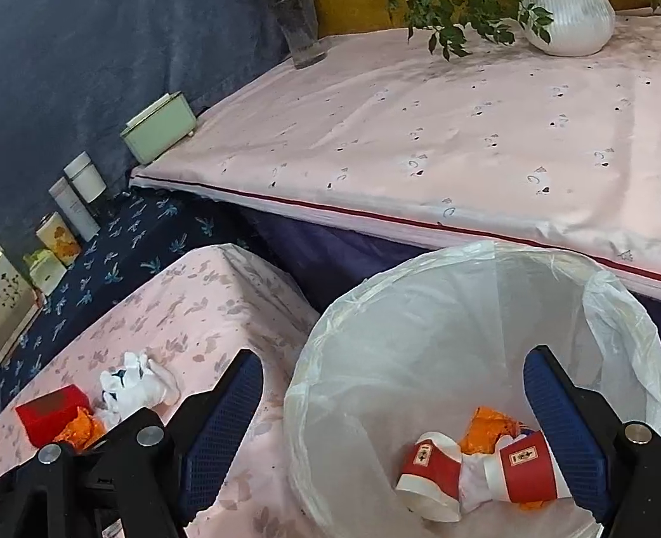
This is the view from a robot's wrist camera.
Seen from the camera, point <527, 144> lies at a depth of 13.3 in.
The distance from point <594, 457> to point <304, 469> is 8.1 in.
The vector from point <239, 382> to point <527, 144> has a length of 13.9 in.
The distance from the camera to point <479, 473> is 14.1 in.
